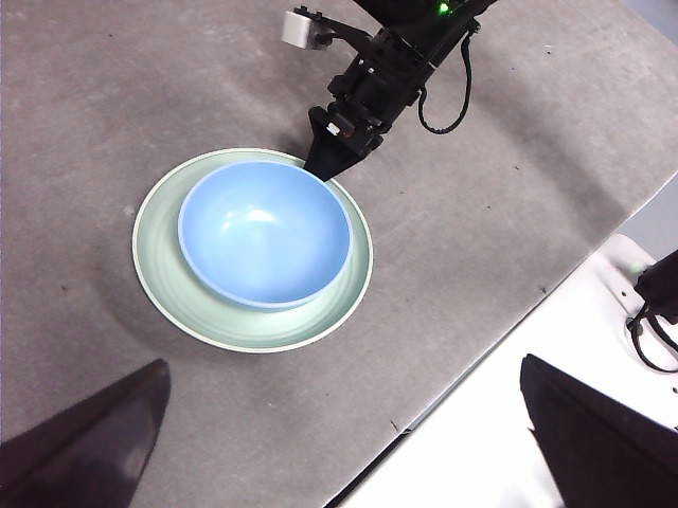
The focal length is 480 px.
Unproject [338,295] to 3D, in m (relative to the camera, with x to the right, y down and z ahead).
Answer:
(-0.007, 0.036, 0.415)

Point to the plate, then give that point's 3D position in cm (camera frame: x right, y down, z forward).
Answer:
[171, 287], at (-14.0, 2.6, 38.5)

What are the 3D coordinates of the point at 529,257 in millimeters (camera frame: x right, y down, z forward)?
(194, 3, 513)

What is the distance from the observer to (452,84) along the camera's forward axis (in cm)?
62.4

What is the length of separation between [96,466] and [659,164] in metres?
0.750

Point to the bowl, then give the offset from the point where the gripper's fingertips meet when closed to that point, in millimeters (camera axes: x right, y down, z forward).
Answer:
(266, 234), offset (-74, -48, 313)

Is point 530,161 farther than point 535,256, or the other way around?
point 530,161

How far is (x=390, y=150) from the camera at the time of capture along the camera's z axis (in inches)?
21.10

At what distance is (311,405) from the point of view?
381 mm

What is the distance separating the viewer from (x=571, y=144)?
625 millimetres

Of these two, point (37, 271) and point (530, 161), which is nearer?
point (37, 271)

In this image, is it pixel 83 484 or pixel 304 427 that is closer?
pixel 83 484

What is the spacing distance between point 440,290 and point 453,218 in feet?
0.298

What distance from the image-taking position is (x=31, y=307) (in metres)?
0.363

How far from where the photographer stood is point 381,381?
1.329 feet

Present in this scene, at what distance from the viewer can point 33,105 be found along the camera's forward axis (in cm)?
44.8

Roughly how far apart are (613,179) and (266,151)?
442 mm

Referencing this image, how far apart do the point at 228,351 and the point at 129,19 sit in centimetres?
39.6

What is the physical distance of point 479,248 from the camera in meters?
0.502
